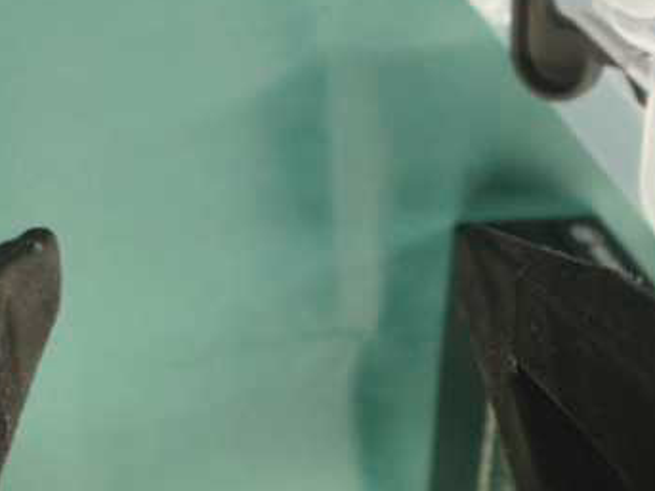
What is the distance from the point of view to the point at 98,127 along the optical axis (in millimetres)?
367

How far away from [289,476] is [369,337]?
0.216 ft

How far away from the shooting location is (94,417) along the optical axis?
16.61 inches

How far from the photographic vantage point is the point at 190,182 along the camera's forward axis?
1.254 feet

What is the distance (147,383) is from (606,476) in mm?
297

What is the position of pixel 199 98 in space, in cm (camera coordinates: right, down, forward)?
(-3.9, -4.5, 36.9)

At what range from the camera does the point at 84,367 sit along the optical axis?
41.1cm

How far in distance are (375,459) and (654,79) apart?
25.9cm

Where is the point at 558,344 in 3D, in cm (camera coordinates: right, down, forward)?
(2.3, 1.0, 12.6)

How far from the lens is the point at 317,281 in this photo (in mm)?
410

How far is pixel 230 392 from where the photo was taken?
16.81 inches

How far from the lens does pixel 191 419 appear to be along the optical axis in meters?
0.43

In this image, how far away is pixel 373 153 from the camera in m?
0.39

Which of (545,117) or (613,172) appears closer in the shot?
(613,172)

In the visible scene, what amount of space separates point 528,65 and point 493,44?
0.12 m

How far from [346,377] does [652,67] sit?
0.757 ft

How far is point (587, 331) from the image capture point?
0.12 m

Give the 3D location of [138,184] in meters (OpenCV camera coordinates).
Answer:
(-0.059, -0.019, 0.379)

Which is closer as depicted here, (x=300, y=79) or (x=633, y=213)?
(x=300, y=79)

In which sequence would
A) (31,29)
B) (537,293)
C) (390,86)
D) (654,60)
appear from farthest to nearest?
(390,86)
(31,29)
(654,60)
(537,293)

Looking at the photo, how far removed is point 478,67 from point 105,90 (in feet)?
0.38

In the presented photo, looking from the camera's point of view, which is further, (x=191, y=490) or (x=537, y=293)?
(x=191, y=490)

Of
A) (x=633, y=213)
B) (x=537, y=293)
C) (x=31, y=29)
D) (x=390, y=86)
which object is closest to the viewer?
(x=537, y=293)
